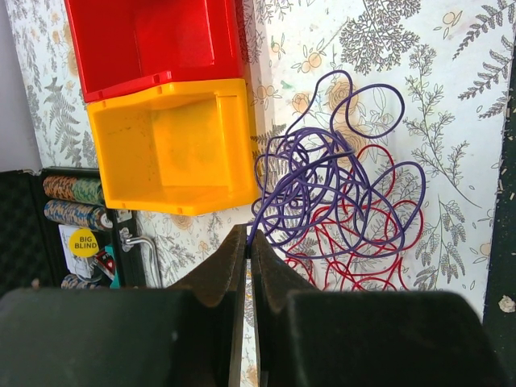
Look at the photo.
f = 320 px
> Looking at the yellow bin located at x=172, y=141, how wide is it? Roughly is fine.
I'd say 12 cm.
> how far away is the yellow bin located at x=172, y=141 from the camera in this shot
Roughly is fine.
Close to 39 cm.
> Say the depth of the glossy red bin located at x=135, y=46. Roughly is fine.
Looks like 38 cm.
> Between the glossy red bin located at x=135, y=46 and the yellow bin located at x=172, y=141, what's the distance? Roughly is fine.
Looks like 12 cm.
